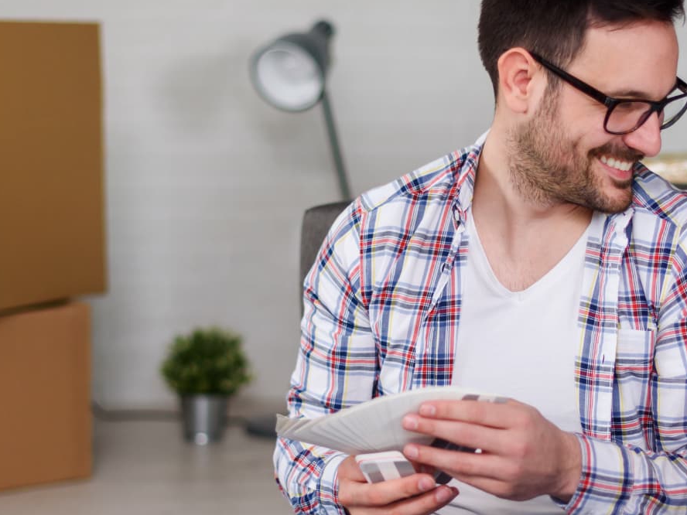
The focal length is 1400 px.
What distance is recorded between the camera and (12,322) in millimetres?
2912

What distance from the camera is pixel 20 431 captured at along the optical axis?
295cm

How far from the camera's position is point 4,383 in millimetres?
2920

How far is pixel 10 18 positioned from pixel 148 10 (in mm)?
357

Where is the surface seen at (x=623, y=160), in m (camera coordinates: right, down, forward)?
(0.29, -0.10, 1.41)

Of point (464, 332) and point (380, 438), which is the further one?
point (464, 332)

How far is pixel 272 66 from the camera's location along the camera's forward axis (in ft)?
10.5

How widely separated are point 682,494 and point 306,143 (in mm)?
2490

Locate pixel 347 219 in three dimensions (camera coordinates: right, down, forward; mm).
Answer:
(5, -40, 1504)

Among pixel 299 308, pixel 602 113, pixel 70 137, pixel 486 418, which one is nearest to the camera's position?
pixel 486 418

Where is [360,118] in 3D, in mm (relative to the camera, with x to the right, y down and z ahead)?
(47, -365, 3685)

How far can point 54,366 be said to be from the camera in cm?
300

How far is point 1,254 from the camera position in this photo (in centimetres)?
286

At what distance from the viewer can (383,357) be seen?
1.47m

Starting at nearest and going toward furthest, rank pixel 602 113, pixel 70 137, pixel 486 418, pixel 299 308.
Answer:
1. pixel 486 418
2. pixel 602 113
3. pixel 70 137
4. pixel 299 308

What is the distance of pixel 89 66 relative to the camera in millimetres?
2983

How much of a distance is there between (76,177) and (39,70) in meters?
0.24

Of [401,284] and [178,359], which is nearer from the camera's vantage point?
[401,284]

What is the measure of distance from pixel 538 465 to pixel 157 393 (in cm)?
259

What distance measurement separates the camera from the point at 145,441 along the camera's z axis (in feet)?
11.1

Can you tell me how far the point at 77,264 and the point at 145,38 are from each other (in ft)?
2.55

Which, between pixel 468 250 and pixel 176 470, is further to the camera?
pixel 176 470

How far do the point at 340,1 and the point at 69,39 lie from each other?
919 mm
